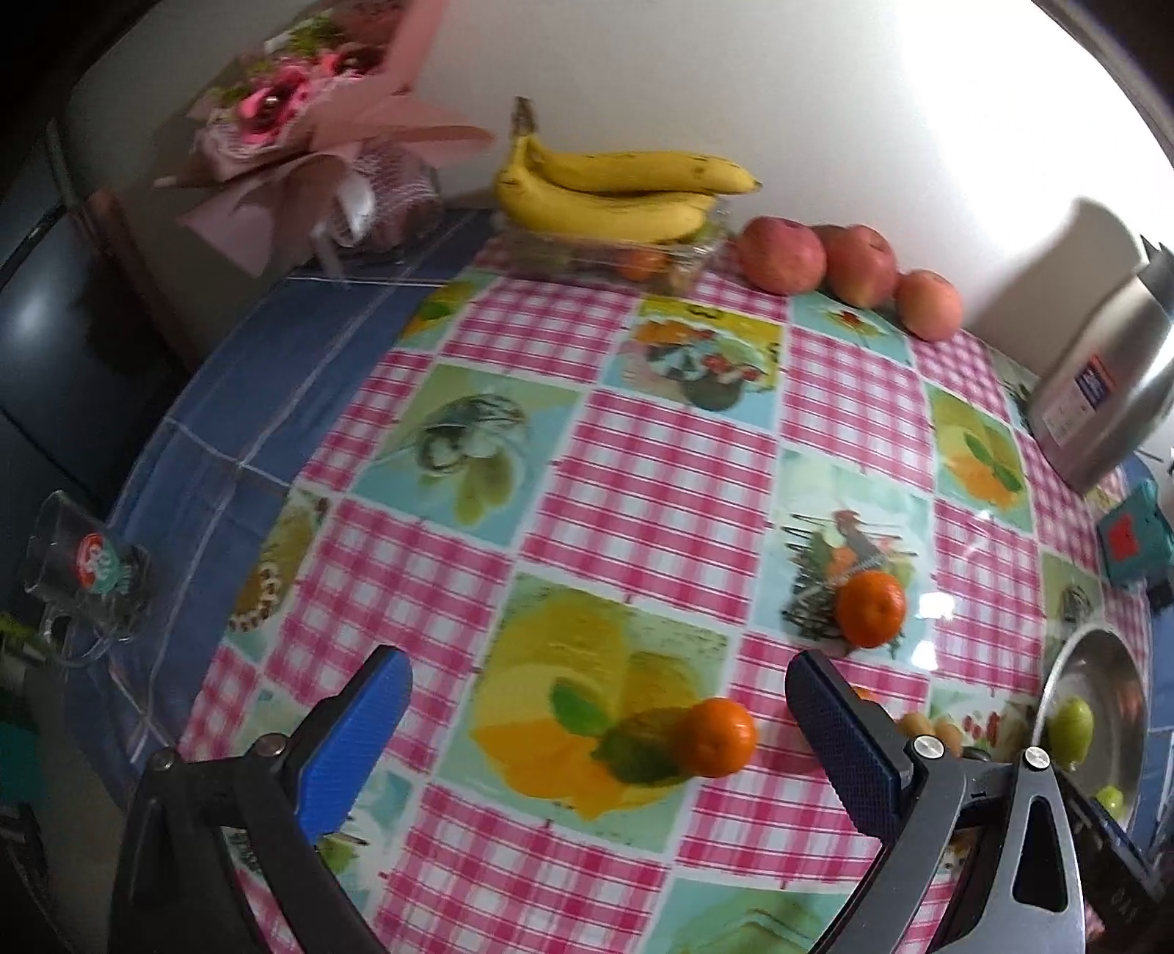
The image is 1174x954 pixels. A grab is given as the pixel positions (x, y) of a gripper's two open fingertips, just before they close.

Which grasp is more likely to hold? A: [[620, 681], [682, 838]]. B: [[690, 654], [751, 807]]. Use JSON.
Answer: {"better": "B", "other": "misses"}

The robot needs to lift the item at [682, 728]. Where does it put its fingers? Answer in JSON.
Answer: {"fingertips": [[699, 797], [718, 678]]}

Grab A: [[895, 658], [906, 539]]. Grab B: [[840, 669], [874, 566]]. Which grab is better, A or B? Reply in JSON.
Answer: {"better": "B", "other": "slips"}

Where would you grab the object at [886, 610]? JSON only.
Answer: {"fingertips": [[837, 566], [881, 666]]}

